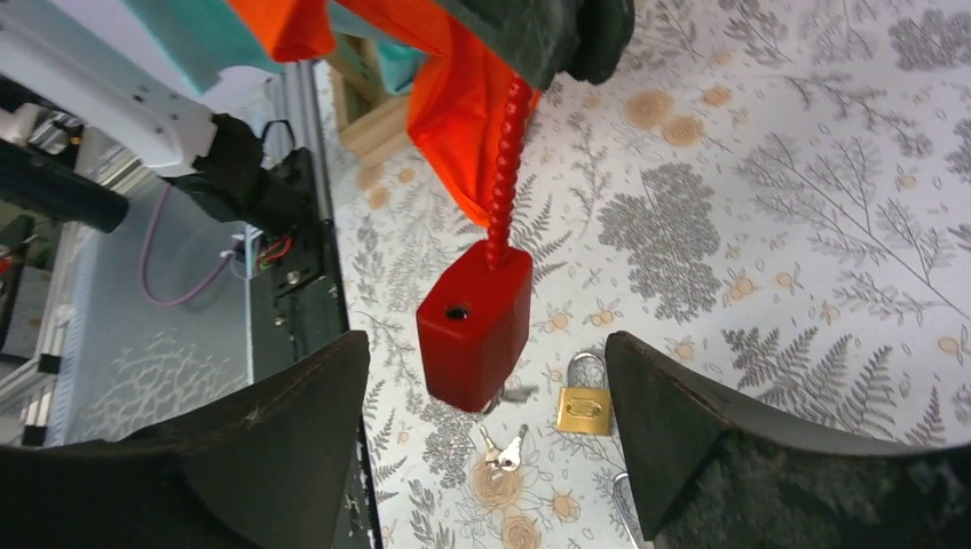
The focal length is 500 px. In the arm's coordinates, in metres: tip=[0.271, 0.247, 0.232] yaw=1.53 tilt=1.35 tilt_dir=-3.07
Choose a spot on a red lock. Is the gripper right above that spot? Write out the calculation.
Red lock: pixel (473, 311)
Going straight down, the gripper lands at: (640, 437)
Error right in the image ≈ 0.015 m (as if seen from straight overhead; perspective puts the point's pixel left of the landing spot)
Error up in the image ≈ -0.006 m (as if seen from straight overhead; perspective puts the point's pixel above the landing spot)
Image right, in the arm's axes = (cos(yaw), sin(yaw)) = (cos(1.53), sin(1.53)) = (0.041, 0.999)
Image up, in the arm's axes = (-sin(yaw), cos(yaw)) = (-0.999, 0.041)
Move = error right × image right + error up × image up = 0.015 × (0.041, 0.999) + (-0.006) × (-0.999, 0.041) = (0.007, 0.015) m
Goal = tip + move = (0.271, 0.247) + (0.007, 0.015) = (0.278, 0.262) m
Length of the move = √(0.007² + 0.015²) = 0.017 m
Lined up (within 0.02 m)? 0.017 < 0.02, so yes
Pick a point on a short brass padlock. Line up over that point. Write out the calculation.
Short brass padlock: pixel (584, 400)
Going straight down, the gripper lands at: (640, 437)
Error right in the image ≈ -0.033 m
Error up in the image ≈ 0.026 m
Image right, in the arm's axes = (cos(yaw), sin(yaw)) = (cos(1.53), sin(1.53)) = (0.041, 0.999)
Image up, in the arm's axes = (-sin(yaw), cos(yaw)) = (-0.999, 0.041)
Move = error right × image right + error up × image up = -0.033 × (0.041, 0.999) + 0.026 × (-0.999, 0.041) = (-0.027, -0.032) m
Goal = tip + move = (0.271, 0.247) + (-0.027, -0.032) = (0.244, 0.215) m
Length of the move = √((-0.027)² + (-0.032)²) = 0.042 m
Already lined up (within 0.02 m)? 0.042 ≥ 0.02, so no
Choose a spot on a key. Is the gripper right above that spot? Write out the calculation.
Key: pixel (511, 458)
Going straight down, the gripper lands at: (640, 437)
Error right in the image ≈ -0.095 m
Error up in the image ≈ -0.009 m
Image right, in the arm's axes = (cos(yaw), sin(yaw)) = (cos(1.53), sin(1.53)) = (0.041, 0.999)
Image up, in the arm's axes = (-sin(yaw), cos(yaw)) = (-0.999, 0.041)
Move = error right × image right + error up × image up = -0.095 × (0.041, 0.999) + (-0.009) × (-0.999, 0.041) = (0.005, -0.095) m
Goal = tip + move = (0.271, 0.247) + (0.005, -0.095) = (0.276, 0.152) m
Length of the move = √(0.005² + (-0.095)²) = 0.095 m
Lined up (within 0.02 m)? 0.095 ≥ 0.02, so no
